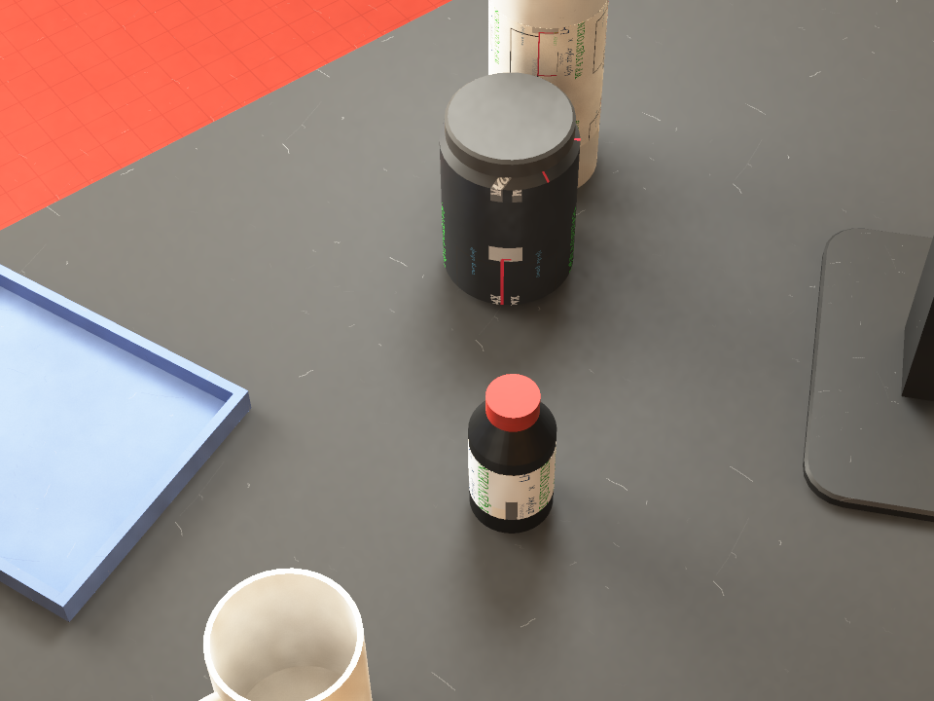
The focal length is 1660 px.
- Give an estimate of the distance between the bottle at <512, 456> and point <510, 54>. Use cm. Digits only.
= 27.9
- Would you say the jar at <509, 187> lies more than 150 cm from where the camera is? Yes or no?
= No.
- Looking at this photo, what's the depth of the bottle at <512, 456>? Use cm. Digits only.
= 91.3
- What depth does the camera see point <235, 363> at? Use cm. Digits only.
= 105.0
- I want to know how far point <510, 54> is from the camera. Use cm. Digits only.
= 104.6
